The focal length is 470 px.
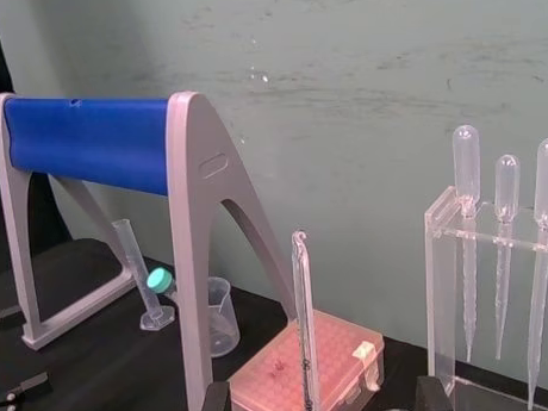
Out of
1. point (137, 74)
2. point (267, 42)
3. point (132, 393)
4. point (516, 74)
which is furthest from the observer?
point (137, 74)

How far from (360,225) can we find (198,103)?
0.492 m

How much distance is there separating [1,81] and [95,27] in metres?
0.245

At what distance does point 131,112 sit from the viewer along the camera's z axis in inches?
14.16

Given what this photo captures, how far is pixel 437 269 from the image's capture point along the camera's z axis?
0.311 m

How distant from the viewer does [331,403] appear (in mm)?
347

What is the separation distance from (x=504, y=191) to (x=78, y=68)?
107.6 cm

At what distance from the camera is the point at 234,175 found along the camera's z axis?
0.361 m

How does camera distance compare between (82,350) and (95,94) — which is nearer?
(82,350)

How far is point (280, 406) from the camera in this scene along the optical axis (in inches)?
13.58

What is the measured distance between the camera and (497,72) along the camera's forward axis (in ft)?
1.753

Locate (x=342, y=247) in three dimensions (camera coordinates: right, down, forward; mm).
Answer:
(120, 73, 812)

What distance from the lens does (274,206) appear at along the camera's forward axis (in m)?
0.882

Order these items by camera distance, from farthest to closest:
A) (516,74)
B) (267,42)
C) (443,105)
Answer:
(267,42) → (443,105) → (516,74)

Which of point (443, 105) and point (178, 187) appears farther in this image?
point (443, 105)

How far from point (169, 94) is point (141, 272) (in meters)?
0.504

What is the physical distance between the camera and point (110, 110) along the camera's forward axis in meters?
0.376

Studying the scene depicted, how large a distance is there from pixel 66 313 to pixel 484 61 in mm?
583

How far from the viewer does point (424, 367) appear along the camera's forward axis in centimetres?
41.7

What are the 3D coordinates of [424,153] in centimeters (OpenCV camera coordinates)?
(20.6, -7.1, 63.6)

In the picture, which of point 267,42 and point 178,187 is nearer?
point 178,187

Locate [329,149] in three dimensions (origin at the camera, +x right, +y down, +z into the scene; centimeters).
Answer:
(8.8, -8.7, 74.1)

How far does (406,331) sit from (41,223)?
0.923 m
